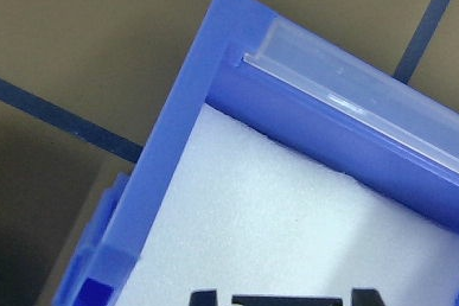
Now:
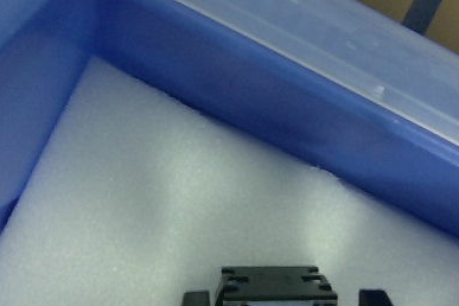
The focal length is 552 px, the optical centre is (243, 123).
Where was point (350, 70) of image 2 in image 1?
[372, 116]
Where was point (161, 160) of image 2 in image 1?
[238, 168]
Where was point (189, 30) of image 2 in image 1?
[274, 90]
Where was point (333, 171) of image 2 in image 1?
[353, 175]
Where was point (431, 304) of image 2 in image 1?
[414, 263]
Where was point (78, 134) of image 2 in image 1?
[183, 151]
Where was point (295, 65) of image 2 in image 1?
[339, 113]
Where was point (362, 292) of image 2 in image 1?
on the gripper
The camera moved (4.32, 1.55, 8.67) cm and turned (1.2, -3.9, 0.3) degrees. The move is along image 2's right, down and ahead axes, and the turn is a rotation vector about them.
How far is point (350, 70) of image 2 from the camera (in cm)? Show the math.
Same point in image 1: (372, 116)
Lens distortion: small
Without the rotation = (372, 116) rotated by (-1.2, 3.9, -0.3) degrees = (412, 127)
Disparity in x = 412 - 350 = 62 px
Pixels from centre = 412 - 243 = 169 px
Depth = (focal length × move right - pixels from centre × move ahead) / disparity = (552 × 4.32 - 169 × 8.67) / 62 = (2384.64 - 1465.23) / 62 = 919.41 / 62 = 14.8 cm
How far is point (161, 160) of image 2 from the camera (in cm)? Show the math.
Same point in image 1: (238, 168)
Lens distortion: small
Without the rotation = (238, 168) rotated by (-1.2, 3.9, -0.3) degrees = (276, 180)
Disparity in x = 276 - 161 = 115 px
Pixels from centre = 276 - 243 = 33 px
Depth = (focal length × move right - pixels from centre × move ahead) / disparity = (552 × 4.32 - 33 × 8.67) / 115 = (2384.64 - 286.11) / 115 = 2098.53 / 115 = 18.2 cm
